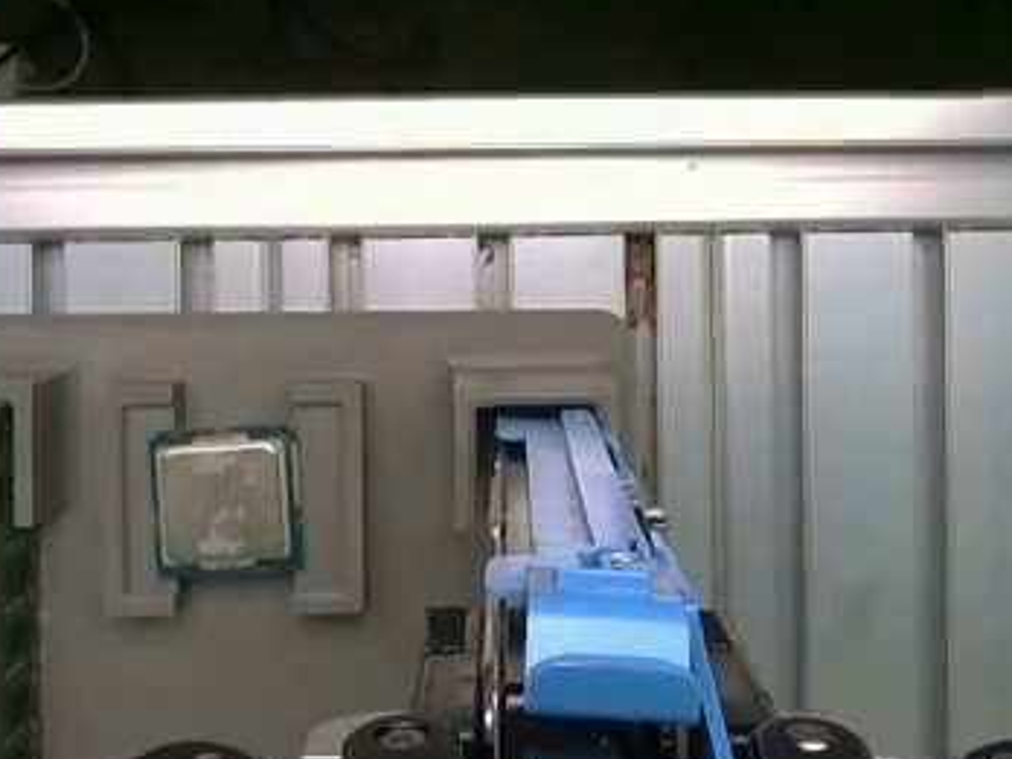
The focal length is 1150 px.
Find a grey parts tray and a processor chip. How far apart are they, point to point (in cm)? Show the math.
Grey parts tray: at (36, 647), depth ≈ 29.5 cm
Processor chip: at (222, 481), depth ≈ 28.8 cm
Gap in the image plane ≈ 6.8 cm
Depth gap = 29.5 − 28.8 = 0.7 cm
Total distance = √(gap in the image plane² + depth gap²) = √(6.8² + 0.7²) = 6.8 cm
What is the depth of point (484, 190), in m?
0.31
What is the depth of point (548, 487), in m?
0.20
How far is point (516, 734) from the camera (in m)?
0.12
